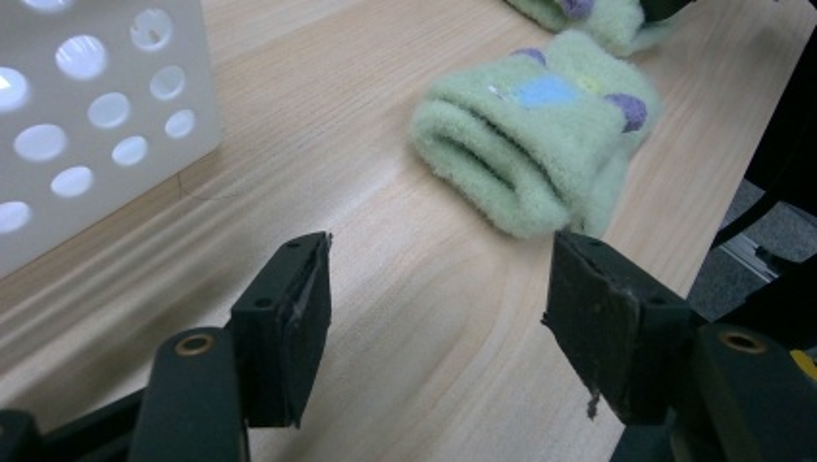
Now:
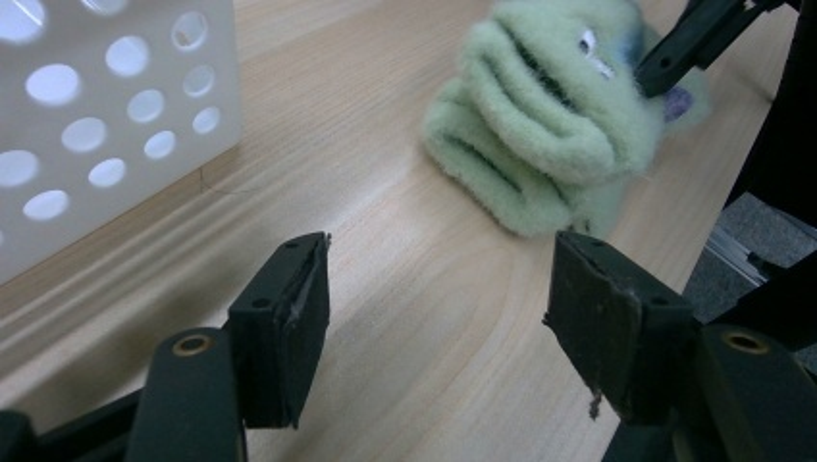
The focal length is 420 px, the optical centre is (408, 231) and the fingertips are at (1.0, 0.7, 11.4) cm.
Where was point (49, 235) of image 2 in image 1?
[12, 249]
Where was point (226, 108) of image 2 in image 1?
[201, 111]
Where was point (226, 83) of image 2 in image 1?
[199, 84]
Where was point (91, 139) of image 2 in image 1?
[49, 147]
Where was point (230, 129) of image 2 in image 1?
[207, 133]
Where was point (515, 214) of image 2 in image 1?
[509, 215]
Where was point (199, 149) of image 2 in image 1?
[175, 154]
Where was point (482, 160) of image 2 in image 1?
[474, 159]
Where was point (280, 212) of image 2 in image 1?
[262, 219]
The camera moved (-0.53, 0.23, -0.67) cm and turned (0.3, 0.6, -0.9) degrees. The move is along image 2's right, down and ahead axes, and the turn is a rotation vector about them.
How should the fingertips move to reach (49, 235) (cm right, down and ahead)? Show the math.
In image 1: (12, 249)
Lens distortion: small
Without the rotation = (12, 249) rotated by (-0.3, -0.6, 0.9) degrees = (3, 245)
Shift in x = 3 - 49 = -46 px
Pixels from centre = 3 - 408 = -405 px
Depth = (focal length · move right - pixels from centre · move ahead) / shift = (420 · (-0.53) - (-405) · (-0.67)) / (-46) = (-222.6 - 271.35) / (-46) = -493.95 / (-46) = 10.7 cm
Right of the camera ≈ -9.3 cm
Down from the camera ≈ 0.1 cm
From the fingertips = (right, down, depth) - fingertips = (-9.3, 0.1, 10.7) - (1.0, 0.7, 11.4) = (-10.3, -0.6, -0.7) cm
If I closed now, would that point be between the fingertips? no
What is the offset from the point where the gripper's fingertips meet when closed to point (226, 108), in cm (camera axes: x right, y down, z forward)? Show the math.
In image 1: (201, 111)
Lens distortion: small
Without the rotation = (201, 111) rotated by (-0.3, -0.6, 0.9) degrees = (198, 109)
Shift in x = 198 - 226 = -28 px
Pixels from centre = 198 - 408 = -210 px
Depth = (focal length · move right - pixels from centre · move ahead) / shift = (420 · (-0.53) - (-210) · (-0.67)) / (-28) = (-222.6 - 140.7) / (-28) = -363.3 / (-28) = 13.0 cm
Right of the camera = (x - centre x) · depth / focal length = (226 - 408) · 13.0 / 420 = -5.6 cm
Down from the camera = (y - centre y) · depth / focal length = (108 - 231) · 13.0 / 420 = -3.8 cm
From the fingertips = (right, down, depth) - fingertips = (-5.6, -3.8, 13.0) - (1.0, 0.7, 11.4) = (-6.6, -4.5, 1.6) cm
If I closed now, would that point be between the fingertips? no
